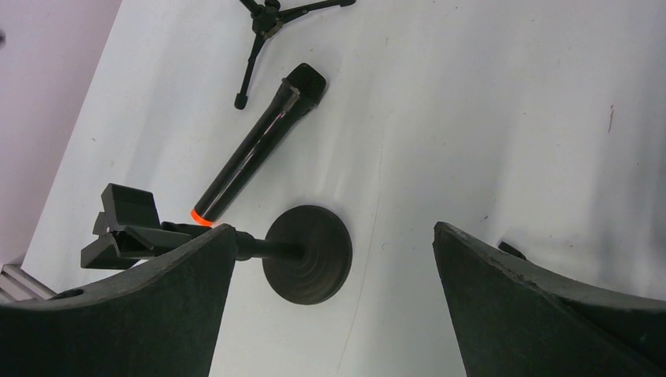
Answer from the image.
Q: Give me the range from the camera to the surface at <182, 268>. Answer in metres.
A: Close to 0.097 m.
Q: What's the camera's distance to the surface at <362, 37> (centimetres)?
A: It's about 41.8 cm away.
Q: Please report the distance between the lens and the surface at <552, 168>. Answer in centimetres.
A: It's 29.8 cm away.
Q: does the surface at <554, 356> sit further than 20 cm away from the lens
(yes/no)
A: no
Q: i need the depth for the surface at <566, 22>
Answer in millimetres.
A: About 320 mm from the camera.
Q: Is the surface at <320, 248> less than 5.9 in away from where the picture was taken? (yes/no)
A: no
